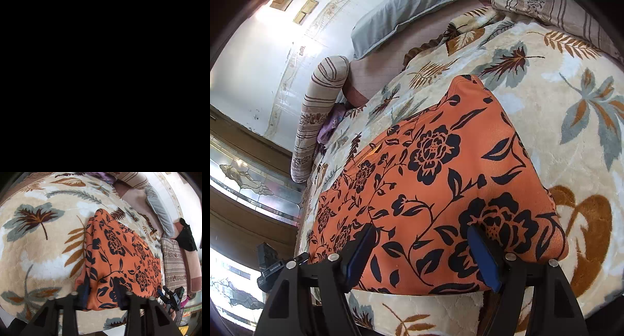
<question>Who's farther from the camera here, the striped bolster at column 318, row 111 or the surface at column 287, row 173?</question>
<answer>surface at column 287, row 173</answer>
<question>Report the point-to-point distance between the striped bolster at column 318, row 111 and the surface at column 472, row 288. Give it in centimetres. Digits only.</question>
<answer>71.5</answer>
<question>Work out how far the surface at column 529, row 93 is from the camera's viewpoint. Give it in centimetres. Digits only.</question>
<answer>14.9</answer>
